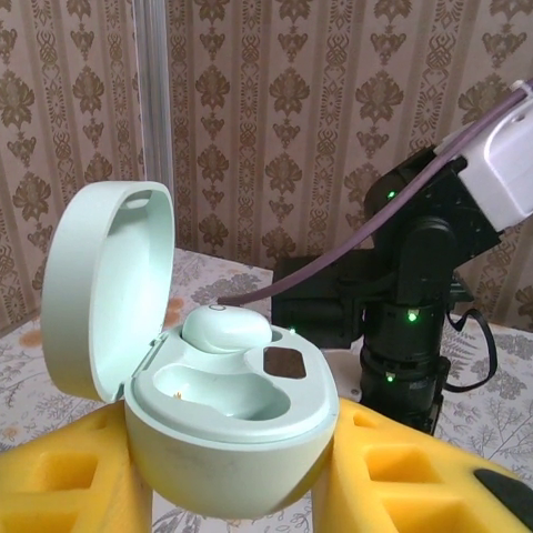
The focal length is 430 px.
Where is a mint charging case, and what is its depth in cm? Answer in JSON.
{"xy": [231, 432], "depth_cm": 6.8}
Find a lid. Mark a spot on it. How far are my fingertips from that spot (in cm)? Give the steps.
Where the fingertips would meet: pixel (229, 425), depth ≈ 9.4 cm
Lid: pixel (110, 260), depth ≈ 9.7 cm
Ahead = object depth − fingertip depth = 9.7 − 9.4 = 0.3 cm
Right of the fingertips ≈ -2.7 cm
Down from the fingertips ≈ -3.6 cm
Total distance = √(ahead² + right² + down²) = √(0.3² + (-2.7)² + (-3.6)²) = 4.5 cm
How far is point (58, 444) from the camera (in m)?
0.076
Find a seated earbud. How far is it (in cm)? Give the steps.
Pixel: (213, 328)
Opposite edges: (182, 329), (271, 329)
Size in the image = 271 − 182 = 89 px
Real size ≈ 2.0 cm
Distance from the camera = focal length × real size / size in the image = 430 × 2.0 / 89 = 9.7 cm
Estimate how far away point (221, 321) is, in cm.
9.5
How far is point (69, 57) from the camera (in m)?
0.639
